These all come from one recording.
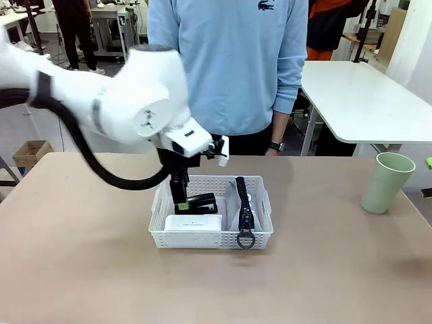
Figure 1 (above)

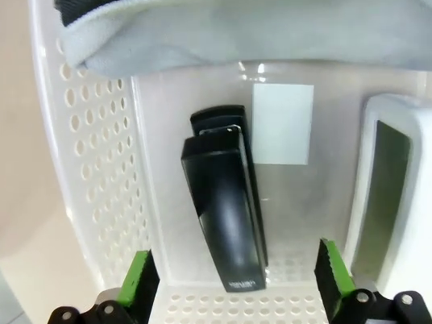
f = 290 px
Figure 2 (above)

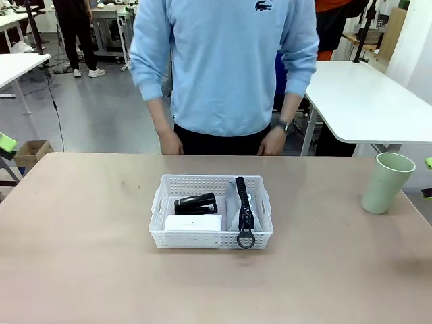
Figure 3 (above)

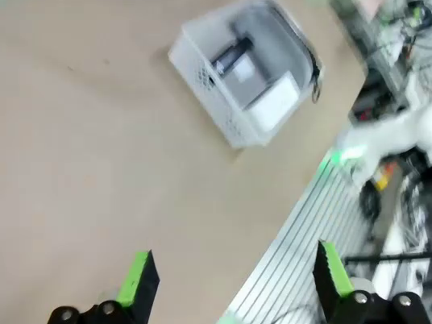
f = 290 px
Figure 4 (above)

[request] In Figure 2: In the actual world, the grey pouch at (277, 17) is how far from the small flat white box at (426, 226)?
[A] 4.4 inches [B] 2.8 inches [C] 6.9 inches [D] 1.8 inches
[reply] A
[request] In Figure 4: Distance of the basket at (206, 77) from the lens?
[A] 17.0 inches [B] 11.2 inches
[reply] A
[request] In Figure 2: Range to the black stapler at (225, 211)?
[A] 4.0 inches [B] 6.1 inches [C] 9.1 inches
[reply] B
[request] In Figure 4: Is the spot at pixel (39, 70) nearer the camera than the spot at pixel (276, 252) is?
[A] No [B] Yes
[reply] B
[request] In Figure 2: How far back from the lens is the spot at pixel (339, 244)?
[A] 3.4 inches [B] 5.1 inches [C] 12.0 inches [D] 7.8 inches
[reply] D
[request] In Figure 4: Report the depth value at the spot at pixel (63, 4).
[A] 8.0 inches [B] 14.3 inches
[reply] B
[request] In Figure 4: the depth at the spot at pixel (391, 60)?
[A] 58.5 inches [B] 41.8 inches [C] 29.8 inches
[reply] A
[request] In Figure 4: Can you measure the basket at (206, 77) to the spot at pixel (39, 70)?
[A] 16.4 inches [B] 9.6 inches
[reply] B
